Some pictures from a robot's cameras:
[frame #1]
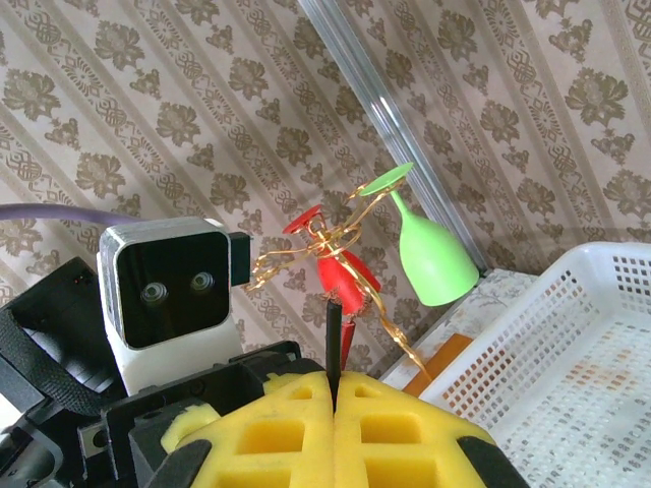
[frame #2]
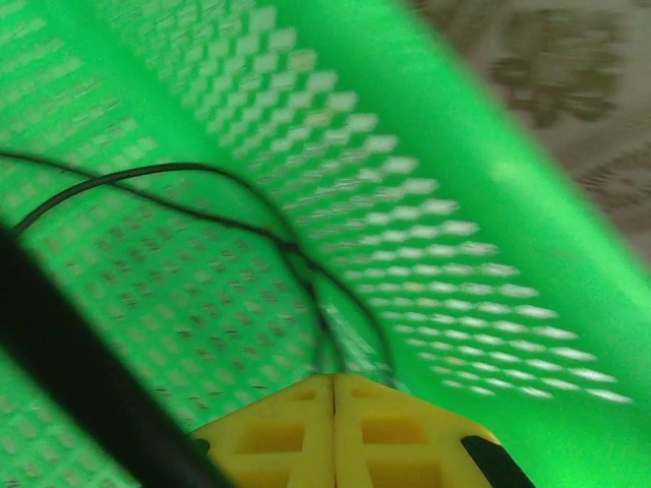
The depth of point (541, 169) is 88 mm.
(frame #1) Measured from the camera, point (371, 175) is 768 mm away.
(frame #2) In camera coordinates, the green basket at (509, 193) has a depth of 90 mm.
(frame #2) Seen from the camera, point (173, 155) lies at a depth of 164 mm.
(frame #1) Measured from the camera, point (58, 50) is 561 mm away.
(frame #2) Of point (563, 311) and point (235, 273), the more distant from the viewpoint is point (235, 273).
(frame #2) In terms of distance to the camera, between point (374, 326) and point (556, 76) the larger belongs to point (556, 76).
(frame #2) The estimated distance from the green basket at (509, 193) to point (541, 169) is 8 mm.
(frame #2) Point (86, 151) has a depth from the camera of 159 mm.
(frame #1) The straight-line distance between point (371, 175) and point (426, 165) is 109 mm.
